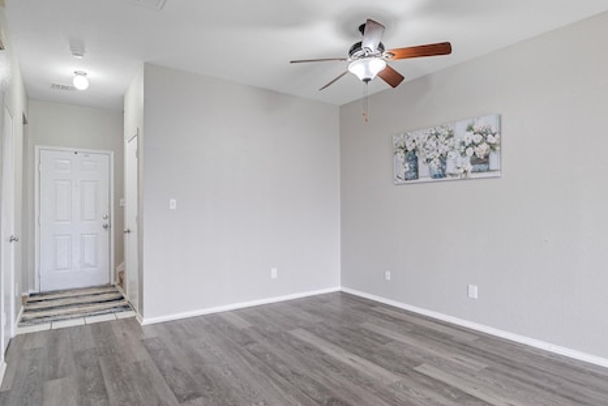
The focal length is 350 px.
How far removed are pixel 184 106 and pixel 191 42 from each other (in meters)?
0.82

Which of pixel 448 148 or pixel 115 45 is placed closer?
pixel 115 45

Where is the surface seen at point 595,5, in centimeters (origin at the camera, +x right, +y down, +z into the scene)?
(218, -148, 281)

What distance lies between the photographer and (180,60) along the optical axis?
3.59m

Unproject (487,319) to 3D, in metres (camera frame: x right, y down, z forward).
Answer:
(1.77, 1.14, 3.54)

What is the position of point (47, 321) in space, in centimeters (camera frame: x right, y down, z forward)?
(-274, 127, 351)

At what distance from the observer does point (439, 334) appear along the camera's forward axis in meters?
3.44

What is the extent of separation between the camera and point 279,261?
15.2ft

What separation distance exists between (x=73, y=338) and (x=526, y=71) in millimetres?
4834

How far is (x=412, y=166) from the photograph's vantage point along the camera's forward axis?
4.20 metres

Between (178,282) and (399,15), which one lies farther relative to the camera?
(178,282)

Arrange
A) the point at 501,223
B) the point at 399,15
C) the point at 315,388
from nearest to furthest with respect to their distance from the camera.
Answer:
the point at 315,388
the point at 399,15
the point at 501,223

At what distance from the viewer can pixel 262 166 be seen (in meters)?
4.52

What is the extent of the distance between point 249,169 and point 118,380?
8.86ft

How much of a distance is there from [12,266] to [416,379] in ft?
12.0

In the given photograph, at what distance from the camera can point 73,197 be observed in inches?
196

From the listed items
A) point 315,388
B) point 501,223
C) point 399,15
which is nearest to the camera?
point 315,388

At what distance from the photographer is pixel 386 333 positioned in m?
3.46

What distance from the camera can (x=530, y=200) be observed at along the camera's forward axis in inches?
129

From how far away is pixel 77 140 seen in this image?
16.5ft

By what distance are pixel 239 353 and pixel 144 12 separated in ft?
9.43

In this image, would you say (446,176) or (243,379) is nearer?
(243,379)

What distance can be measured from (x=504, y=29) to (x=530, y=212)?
160 centimetres
